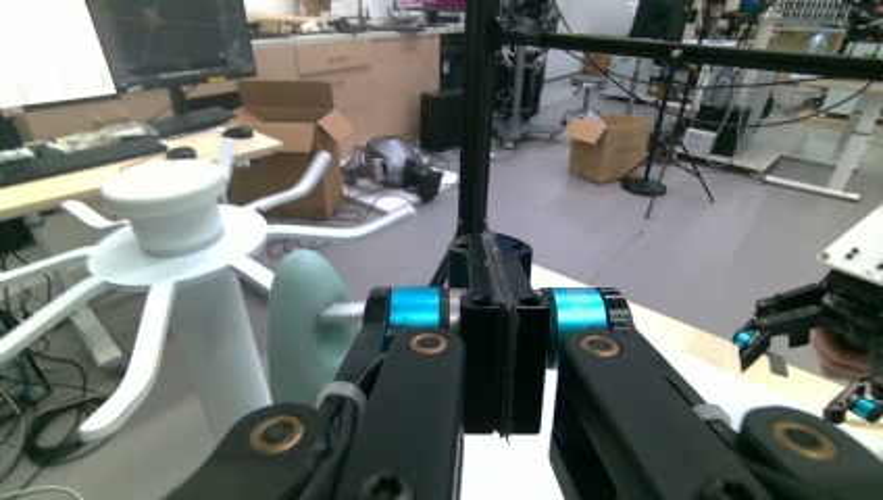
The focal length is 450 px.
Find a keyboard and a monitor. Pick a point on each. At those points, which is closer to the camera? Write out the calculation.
Keyboard: at (32, 169), depth: about 126.5 cm
Monitor: at (175, 42), depth: about 154.7 cm
Comparison: 126.5 < 154.7
Answer: keyboard
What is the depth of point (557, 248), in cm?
227.1
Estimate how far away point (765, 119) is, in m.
3.549
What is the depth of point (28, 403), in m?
1.331
